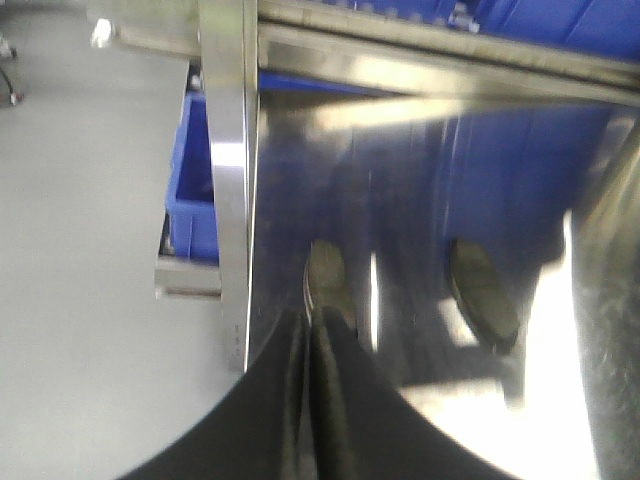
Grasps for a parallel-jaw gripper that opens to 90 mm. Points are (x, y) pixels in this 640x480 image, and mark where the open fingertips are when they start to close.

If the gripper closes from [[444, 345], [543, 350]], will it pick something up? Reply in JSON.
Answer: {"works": false, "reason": "slips"}

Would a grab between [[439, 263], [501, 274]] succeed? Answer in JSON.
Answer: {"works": true}

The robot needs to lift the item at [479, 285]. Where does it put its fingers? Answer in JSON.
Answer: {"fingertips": [[443, 290], [508, 287]]}

